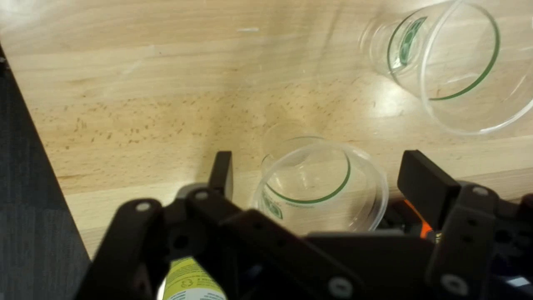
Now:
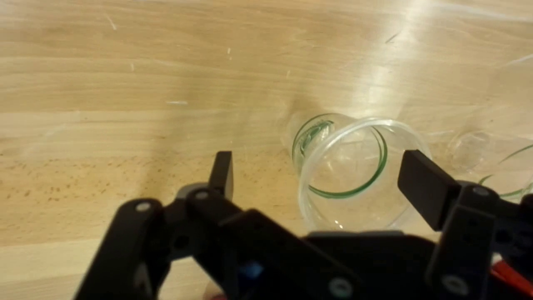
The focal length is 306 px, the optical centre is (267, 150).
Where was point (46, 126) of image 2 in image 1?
[123, 63]
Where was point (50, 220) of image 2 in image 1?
[131, 163]
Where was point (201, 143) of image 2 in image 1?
[273, 74]
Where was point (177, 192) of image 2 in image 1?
[250, 129]
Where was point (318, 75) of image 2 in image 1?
out of view
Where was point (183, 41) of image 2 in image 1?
out of view
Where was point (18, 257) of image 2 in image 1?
[104, 202]
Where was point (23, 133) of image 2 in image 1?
[103, 73]
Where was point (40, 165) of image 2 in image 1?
[119, 106]
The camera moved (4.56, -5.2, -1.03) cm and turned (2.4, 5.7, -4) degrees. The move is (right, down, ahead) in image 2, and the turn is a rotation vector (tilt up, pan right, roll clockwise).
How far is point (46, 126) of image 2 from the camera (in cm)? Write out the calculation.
In image 1: (123, 63)
Lens distortion: small
Without the rotation = (123, 63) rotated by (-2.4, -5.7, 4) degrees = (92, 61)
Disparity in y = 61 − 126 = -65 px
Pixels from centre = 61 − 150 = -89 px
Depth = (focal length × move down − pixels from centre × move ahead) ÷ disparity = (306 × (-5.2) − (-89) × (-1.03)) ÷ (-65) = (-1591.2 − 91.67) ÷ (-65) = -1682.87 ÷ (-65) = 25.9 cm
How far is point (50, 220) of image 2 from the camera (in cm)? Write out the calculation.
In image 1: (131, 163)
Lens distortion: small
Without the rotation = (131, 163) rotated by (-2.4, -5.7, 4) degrees = (91, 166)
Disparity in y = 166 − 220 = -54 px
Pixels from centre = 166 − 150 = 16 px
Depth = (focal length × move down − pixels from centre × move ahead) ÷ disparity = (306 × (-5.2) − 16 × (-1.03)) ÷ (-54) = (-1591.2 − (-16.48)) ÷ (-54) = -1574.72 ÷ (-54) = 29.2 cm
